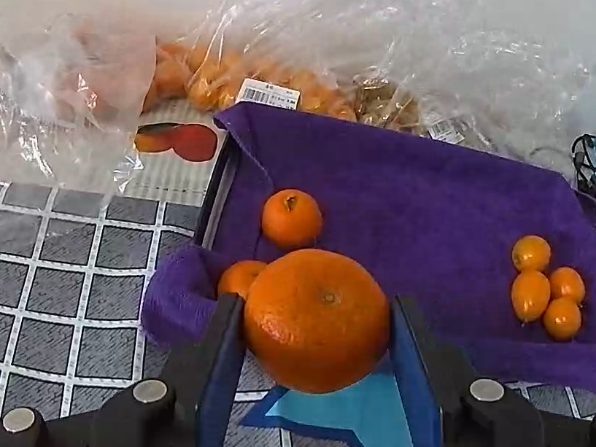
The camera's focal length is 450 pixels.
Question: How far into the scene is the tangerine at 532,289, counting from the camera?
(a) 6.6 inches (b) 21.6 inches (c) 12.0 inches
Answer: c

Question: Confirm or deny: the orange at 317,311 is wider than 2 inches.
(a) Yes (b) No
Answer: b

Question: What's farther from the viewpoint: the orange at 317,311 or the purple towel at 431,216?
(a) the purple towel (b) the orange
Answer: a

